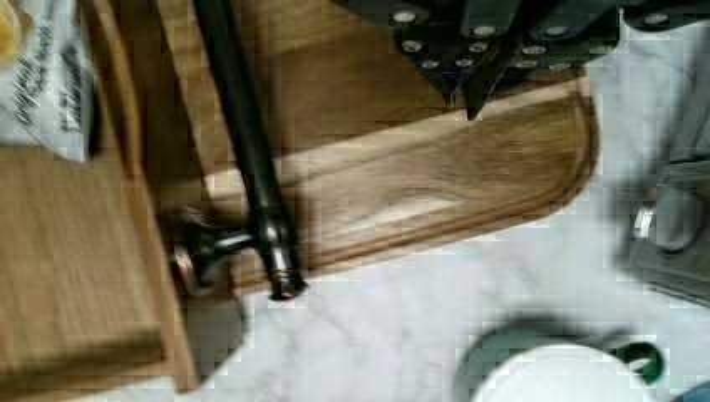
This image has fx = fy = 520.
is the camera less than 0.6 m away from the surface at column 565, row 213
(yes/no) yes
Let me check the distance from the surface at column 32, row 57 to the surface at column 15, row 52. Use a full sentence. distance from the surface at column 32, row 57 to the surface at column 15, row 52 is roughly 0.011 m
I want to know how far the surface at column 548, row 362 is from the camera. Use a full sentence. The camera's distance to the surface at column 548, row 362 comes out to 0.291 m.
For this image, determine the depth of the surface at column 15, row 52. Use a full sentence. The camera sees the surface at column 15, row 52 at a depth of 0.316 m.
